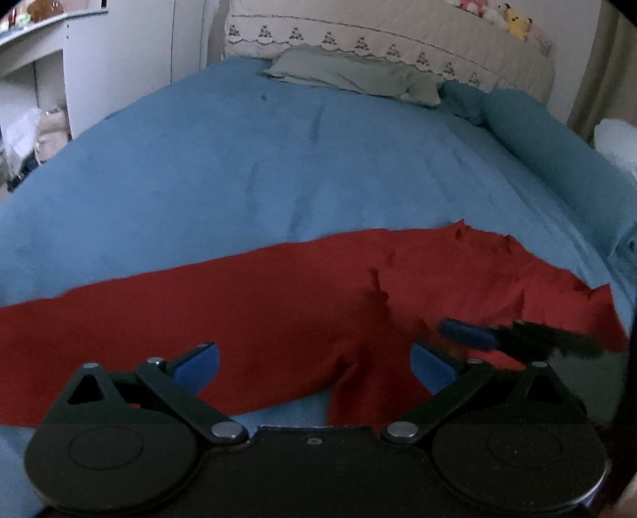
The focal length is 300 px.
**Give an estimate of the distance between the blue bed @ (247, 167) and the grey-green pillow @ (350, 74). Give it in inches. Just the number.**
29.4

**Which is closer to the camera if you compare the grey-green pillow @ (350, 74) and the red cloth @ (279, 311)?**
red cloth

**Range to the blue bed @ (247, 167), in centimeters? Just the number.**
35.4

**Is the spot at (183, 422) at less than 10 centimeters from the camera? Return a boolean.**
true

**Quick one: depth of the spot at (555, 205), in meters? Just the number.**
0.504

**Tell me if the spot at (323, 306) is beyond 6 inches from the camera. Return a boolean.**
true

